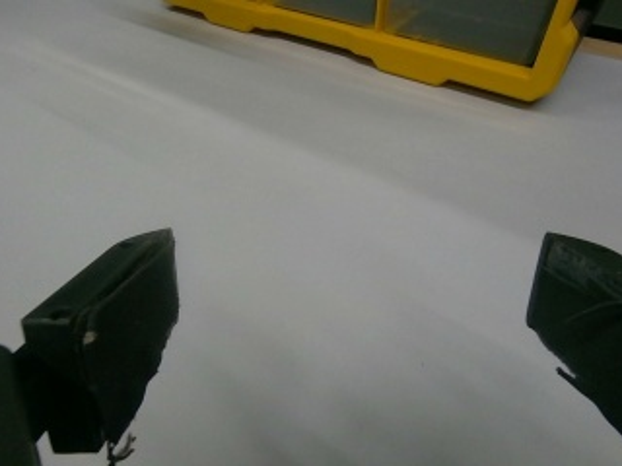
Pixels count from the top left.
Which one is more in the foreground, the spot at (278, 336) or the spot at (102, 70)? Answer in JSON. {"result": "spot at (278, 336)"}
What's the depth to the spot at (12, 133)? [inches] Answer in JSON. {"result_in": 11.1}
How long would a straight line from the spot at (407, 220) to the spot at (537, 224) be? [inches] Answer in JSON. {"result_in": 2.6}
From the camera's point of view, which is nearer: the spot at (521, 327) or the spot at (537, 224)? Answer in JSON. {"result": "spot at (521, 327)"}
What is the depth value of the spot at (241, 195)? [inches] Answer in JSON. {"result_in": 9.3}
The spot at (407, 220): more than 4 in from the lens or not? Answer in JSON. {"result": true}
